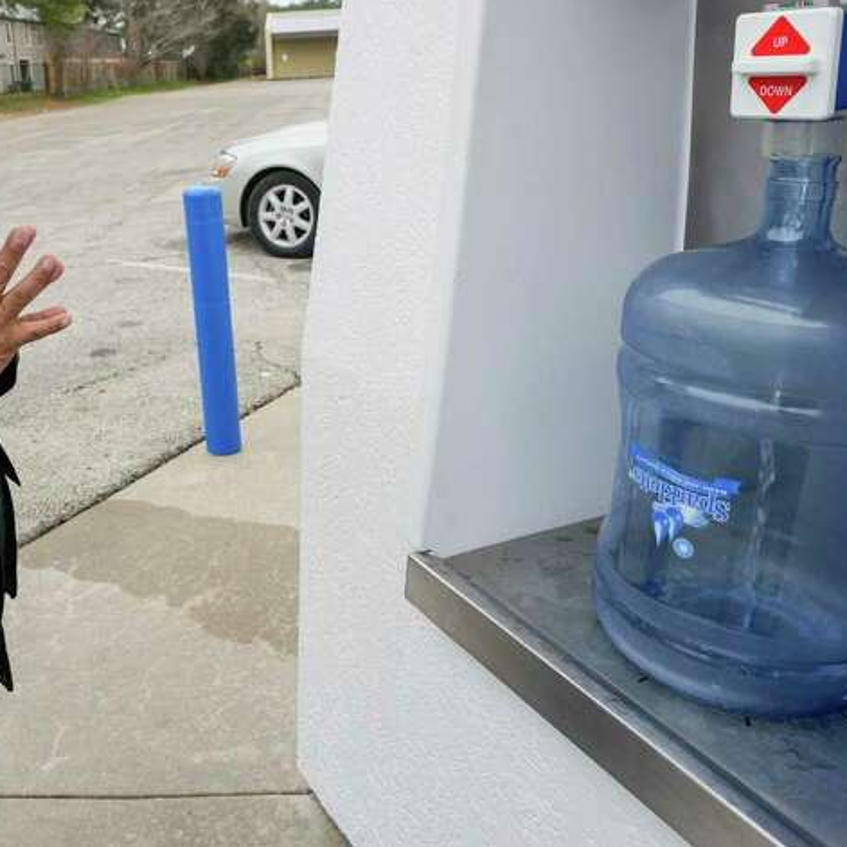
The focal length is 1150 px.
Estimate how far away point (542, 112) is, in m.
1.112
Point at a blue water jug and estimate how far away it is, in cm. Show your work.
Position in the image: (772, 455)
Endpoints: (740, 709), (820, 126)
Span in pixels = sqrt((820 - 740)^2 + (709 - 126)^2) = 588 px
Actual span: about 53.5 cm
Distance from the camera = focal length * actual span / span in pixels = 1150 * 53.5 / 588 = 104.6 cm
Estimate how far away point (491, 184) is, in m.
1.109
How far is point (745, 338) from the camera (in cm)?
105.0
